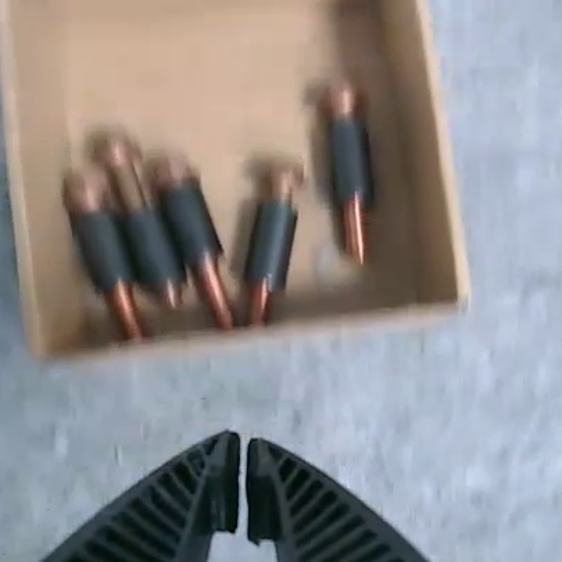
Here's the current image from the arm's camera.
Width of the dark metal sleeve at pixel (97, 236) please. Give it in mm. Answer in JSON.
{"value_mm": 17}
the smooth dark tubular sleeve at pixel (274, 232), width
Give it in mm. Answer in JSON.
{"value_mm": 17}
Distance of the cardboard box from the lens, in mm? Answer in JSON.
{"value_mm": 269}
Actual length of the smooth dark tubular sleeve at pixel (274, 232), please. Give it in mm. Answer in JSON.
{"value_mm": 31}
